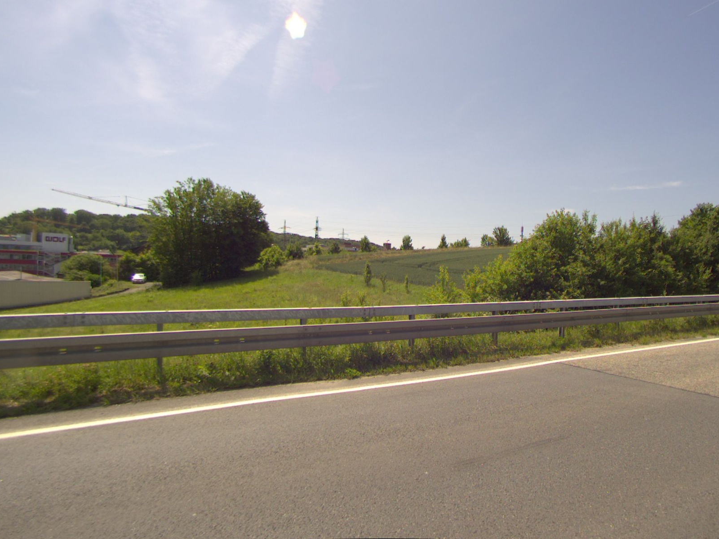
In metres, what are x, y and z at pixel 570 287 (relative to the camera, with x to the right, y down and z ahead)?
(12.35, 1.00, 25.18)

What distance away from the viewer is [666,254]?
90.3 ft

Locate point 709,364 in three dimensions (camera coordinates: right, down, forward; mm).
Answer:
(6137, 1593, 7368)

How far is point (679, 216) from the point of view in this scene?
34455 mm

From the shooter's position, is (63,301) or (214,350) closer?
(214,350)

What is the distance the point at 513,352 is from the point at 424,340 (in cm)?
173

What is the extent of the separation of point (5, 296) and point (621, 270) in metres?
74.2

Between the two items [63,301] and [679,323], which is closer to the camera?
[679,323]

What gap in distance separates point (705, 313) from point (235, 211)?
6813 centimetres

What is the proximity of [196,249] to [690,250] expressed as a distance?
213ft

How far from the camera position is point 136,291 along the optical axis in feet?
207

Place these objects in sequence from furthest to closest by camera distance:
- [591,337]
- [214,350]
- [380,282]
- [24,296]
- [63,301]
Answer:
[24,296] > [63,301] > [380,282] > [591,337] > [214,350]

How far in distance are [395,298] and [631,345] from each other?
3454 centimetres

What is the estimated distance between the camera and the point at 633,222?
30317 millimetres

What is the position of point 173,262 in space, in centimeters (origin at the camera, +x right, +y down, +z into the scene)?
(-2923, -104, 7177)

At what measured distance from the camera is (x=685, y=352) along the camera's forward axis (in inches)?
321

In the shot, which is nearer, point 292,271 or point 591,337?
point 591,337

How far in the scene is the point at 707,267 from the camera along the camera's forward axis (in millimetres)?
31003

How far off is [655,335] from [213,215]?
6694 centimetres

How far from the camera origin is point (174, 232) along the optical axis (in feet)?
232

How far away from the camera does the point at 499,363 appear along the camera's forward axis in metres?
7.45

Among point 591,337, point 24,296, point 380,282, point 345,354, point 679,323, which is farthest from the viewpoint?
point 24,296

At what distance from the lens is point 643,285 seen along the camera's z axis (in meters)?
28.1
